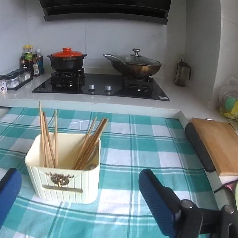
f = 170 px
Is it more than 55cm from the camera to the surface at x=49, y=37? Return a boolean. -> True
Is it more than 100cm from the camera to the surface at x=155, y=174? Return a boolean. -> False
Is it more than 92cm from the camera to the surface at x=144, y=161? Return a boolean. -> False
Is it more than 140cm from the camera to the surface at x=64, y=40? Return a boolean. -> False
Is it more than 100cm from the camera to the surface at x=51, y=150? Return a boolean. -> False
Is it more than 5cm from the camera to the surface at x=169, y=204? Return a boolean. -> True
